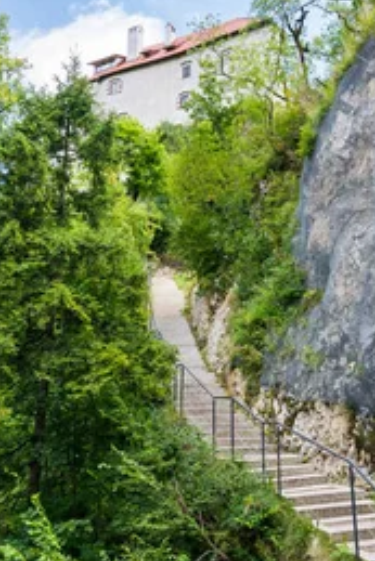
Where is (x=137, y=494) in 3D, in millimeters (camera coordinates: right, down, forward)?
(-521, 2326, 7511)

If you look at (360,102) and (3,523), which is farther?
(360,102)

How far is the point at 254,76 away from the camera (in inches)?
643

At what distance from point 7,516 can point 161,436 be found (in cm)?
191

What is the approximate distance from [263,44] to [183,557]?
14600 millimetres

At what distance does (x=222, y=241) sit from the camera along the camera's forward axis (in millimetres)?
14833

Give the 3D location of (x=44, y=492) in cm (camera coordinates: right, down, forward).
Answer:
(-150, 222, 734)

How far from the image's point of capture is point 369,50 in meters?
10.3

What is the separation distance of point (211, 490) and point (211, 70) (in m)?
13.3

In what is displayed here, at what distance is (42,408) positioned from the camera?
717cm

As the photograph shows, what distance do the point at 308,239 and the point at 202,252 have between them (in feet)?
15.2

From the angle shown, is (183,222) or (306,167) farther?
(183,222)

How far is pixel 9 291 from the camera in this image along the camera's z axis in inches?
272

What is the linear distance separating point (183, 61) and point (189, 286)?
714 inches

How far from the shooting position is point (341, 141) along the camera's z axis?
10.6 meters

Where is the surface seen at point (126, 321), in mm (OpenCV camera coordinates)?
(-655, 423, 7272)

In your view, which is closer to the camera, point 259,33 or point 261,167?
point 261,167

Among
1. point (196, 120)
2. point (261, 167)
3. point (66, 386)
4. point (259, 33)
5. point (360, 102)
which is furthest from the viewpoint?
point (259, 33)

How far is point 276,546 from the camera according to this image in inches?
284

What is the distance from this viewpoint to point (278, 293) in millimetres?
11580

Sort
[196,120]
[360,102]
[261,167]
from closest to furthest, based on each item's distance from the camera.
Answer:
[360,102], [261,167], [196,120]

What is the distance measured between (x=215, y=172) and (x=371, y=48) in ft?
18.2

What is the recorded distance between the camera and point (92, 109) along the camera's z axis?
7.47m
